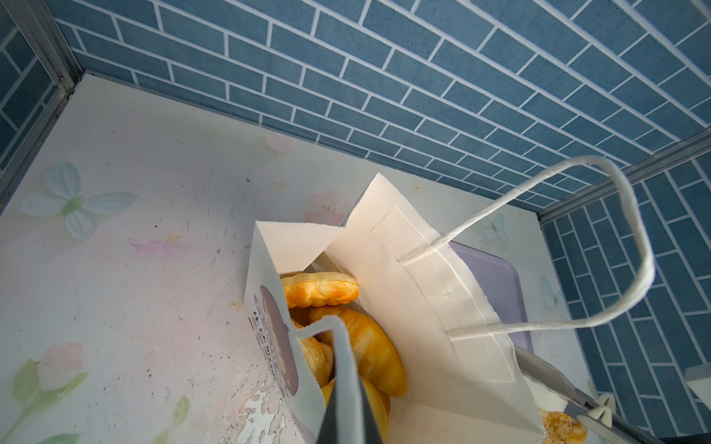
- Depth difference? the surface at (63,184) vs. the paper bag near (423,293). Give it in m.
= 0.146
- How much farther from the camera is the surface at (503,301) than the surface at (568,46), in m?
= 0.193
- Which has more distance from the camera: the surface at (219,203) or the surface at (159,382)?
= surface at (219,203)
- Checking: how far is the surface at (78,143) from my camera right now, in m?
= 0.381
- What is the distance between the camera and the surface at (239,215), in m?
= 0.432
